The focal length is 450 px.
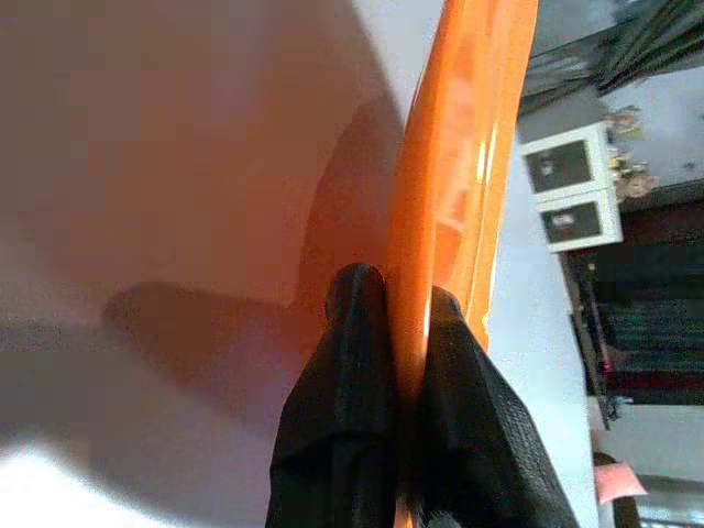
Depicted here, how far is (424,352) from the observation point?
6.9 cm

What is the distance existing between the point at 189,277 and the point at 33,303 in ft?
0.100

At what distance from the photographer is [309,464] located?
6.1 centimetres

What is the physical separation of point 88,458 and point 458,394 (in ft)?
0.225

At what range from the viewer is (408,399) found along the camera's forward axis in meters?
0.067

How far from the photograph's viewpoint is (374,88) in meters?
0.215

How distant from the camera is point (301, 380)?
0.216 feet

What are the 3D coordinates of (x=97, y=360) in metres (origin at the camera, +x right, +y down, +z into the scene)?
(-0.049, 0.018, 0.085)

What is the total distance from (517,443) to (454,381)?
0.011 m

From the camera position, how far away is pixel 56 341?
3.14 inches

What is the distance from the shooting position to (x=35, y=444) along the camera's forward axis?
0.076 meters

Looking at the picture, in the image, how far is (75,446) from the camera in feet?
0.265

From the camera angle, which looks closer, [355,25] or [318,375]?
[318,375]

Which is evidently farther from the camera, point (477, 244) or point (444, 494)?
point (477, 244)

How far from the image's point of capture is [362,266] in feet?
0.277

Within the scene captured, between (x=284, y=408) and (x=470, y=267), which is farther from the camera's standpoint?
(x=470, y=267)

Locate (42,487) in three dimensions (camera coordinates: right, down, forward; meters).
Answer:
(-0.053, 0.038, 0.076)

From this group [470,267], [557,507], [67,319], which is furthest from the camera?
[470,267]

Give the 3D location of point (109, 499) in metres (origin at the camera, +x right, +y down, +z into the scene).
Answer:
(-0.046, 0.044, 0.084)

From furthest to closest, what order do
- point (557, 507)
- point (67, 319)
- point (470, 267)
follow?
1. point (470, 267)
2. point (67, 319)
3. point (557, 507)
